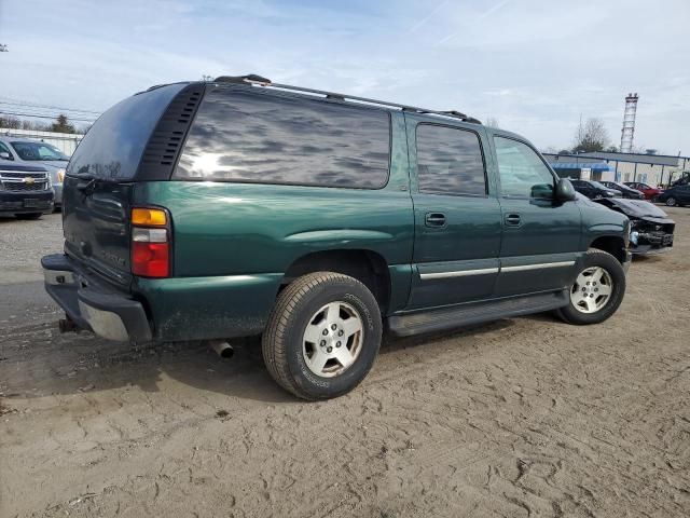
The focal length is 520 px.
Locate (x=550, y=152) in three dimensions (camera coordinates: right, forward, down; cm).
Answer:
(2608, 6594, -1348)

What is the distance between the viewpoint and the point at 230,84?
3047 millimetres

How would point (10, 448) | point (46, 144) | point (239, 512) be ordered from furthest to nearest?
point (46, 144) > point (10, 448) > point (239, 512)

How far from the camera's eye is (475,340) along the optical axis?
4613mm

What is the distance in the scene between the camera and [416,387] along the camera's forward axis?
355 cm

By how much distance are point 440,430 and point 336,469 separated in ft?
2.38

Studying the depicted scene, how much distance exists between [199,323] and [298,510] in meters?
1.12

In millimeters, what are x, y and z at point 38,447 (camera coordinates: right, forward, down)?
(-1583, 2680, 971)

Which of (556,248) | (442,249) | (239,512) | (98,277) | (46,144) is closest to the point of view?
(239,512)

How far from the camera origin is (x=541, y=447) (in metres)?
2.84

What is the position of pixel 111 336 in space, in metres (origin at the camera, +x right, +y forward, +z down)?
(-1.24, 2.76, 0.41)

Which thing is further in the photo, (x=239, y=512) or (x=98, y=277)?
(x=98, y=277)

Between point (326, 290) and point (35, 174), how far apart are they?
10.4 m

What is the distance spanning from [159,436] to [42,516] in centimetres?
70

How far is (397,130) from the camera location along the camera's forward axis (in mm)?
3670

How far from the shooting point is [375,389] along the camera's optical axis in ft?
11.5

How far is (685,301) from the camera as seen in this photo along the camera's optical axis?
21.2 ft

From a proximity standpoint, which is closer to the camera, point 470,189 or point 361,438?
point 361,438

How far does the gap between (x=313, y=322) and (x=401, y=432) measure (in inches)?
33.4

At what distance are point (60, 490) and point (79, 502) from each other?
0.14m

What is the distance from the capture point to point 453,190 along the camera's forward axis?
392cm

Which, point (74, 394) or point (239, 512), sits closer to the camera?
point (239, 512)

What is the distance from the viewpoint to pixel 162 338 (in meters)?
2.80
